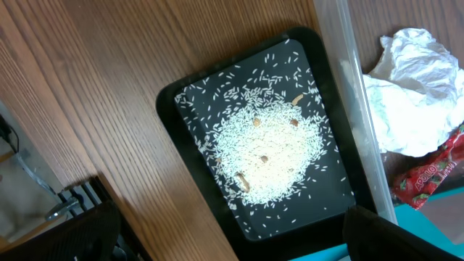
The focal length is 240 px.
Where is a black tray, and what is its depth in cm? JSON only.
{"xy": [307, 238], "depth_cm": 33.2}
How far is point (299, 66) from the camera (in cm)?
27.4
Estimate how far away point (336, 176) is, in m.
0.316
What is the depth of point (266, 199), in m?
0.332
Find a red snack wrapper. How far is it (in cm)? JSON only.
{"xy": [416, 183], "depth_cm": 27.1}
